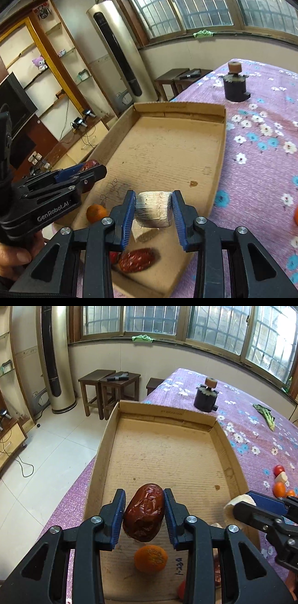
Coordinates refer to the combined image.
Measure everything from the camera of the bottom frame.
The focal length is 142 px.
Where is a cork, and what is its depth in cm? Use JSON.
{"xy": [210, 383], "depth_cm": 30.4}
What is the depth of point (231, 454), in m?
0.212
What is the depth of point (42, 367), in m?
1.078
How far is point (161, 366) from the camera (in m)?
1.172
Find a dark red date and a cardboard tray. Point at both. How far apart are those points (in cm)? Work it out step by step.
Dark red date: at (144, 512), depth ~ 9.5 cm
Cardboard tray: at (166, 416), depth ~ 26.3 cm
Difference in the image plane ~ 12.5 cm
Depth difference = 26.3 - 9.5 = 16.8 cm
Straight-line distance = sqrt(difference in the image plane**2 + depth difference**2) = sqrt(12.5**2 + 16.8**2) = 20.9 cm
